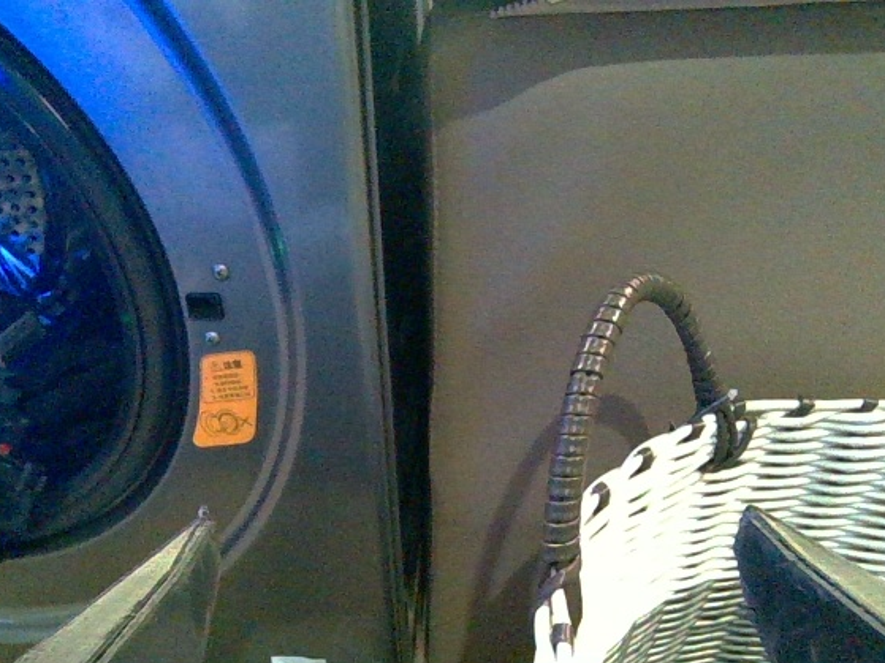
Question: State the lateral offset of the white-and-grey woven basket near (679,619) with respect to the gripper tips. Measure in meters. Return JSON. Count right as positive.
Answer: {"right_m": 0.148}

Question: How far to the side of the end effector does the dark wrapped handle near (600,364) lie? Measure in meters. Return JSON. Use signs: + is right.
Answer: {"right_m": 0.053}

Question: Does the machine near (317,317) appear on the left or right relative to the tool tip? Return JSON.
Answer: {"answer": "left"}

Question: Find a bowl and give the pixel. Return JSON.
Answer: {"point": null}

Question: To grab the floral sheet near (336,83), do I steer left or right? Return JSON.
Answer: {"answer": null}

